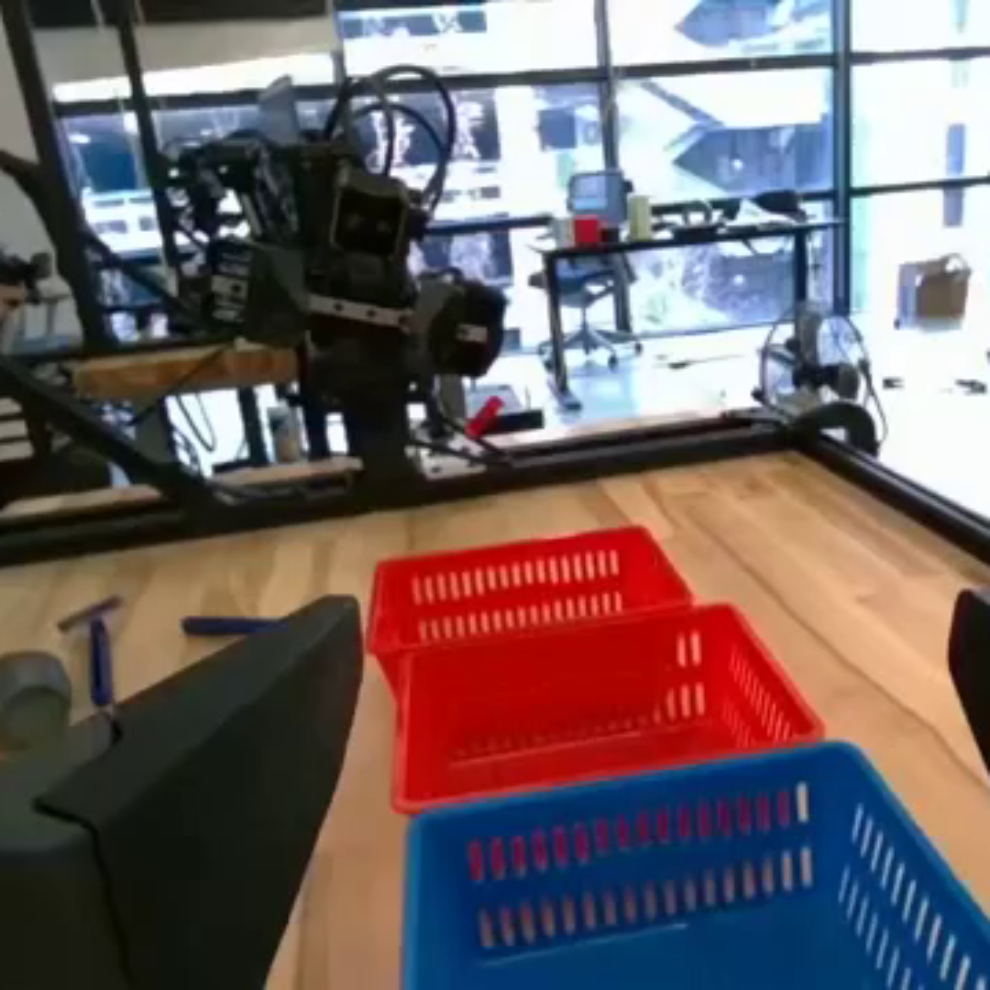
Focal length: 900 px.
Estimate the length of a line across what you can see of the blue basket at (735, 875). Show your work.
True size ≈ 15.3 cm
Edges: (408, 866), (944, 866)
Size in the image = 944 − 408 = 536 px
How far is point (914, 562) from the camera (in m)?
0.573
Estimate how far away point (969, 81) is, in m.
4.074
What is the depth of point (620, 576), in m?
0.514
